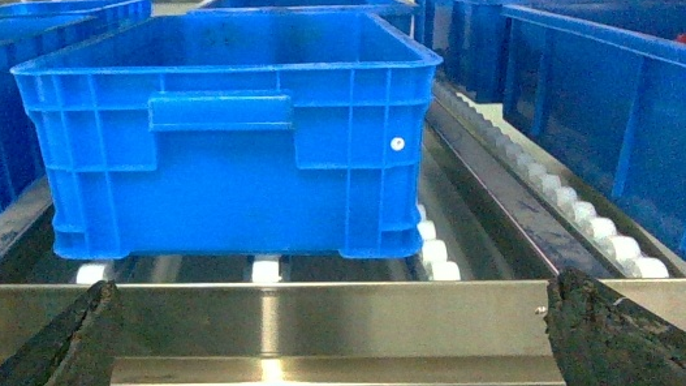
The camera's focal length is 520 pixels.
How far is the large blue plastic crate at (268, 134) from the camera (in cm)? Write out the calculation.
Real size ≈ 29.5 cm
Edge pixels: (39, 134), (421, 134)
Apparent size = 421 - 39 = 382 px
Distance from the camera = focal length × real size / apparent size = 520 × 29.5 / 382 = 40.2 cm
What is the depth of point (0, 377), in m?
0.072
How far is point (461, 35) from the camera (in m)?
0.891
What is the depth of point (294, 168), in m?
0.399
